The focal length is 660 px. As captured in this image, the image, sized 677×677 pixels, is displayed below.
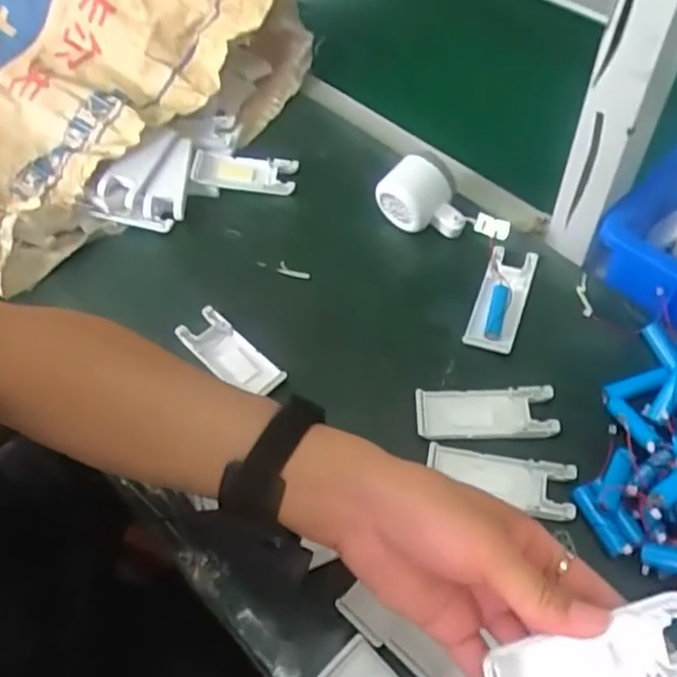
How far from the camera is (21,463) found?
73.9 cm

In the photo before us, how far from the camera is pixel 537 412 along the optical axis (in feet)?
1.707

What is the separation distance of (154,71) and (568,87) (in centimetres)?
64.7

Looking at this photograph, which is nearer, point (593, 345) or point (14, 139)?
point (593, 345)

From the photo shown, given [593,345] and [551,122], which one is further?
[551,122]

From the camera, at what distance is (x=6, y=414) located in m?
0.394

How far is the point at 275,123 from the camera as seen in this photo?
2.505ft

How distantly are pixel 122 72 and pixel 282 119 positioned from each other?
19.0 cm

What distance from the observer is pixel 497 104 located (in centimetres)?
116.6

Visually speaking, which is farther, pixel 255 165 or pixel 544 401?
pixel 255 165

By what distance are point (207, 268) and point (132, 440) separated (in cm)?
31.5

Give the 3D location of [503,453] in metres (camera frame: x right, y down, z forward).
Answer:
(0.125, 0.087, 0.499)

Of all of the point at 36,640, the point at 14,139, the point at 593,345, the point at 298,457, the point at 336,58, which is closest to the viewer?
the point at 298,457

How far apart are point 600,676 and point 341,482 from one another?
0.149 metres

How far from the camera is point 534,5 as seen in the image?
3.115 ft

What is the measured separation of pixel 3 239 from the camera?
62.4cm

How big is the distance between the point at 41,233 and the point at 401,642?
49.8cm

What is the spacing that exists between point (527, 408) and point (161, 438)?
28.9 centimetres

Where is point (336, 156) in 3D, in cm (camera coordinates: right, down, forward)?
(-0.2, -19.4, 70.6)

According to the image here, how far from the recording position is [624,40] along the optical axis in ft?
1.388

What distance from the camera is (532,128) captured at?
1.161m

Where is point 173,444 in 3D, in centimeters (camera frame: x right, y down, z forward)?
(-9.3, 6.0, 37.1)

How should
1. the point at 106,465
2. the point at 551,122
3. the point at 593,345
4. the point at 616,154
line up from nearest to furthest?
the point at 106,465
the point at 616,154
the point at 593,345
the point at 551,122
